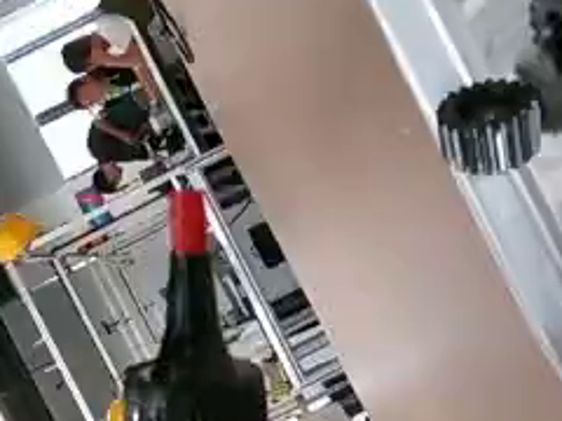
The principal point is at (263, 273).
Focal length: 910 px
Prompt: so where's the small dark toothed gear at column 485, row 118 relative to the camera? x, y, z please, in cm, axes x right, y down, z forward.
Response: (4.7, -3.3, 19.3)

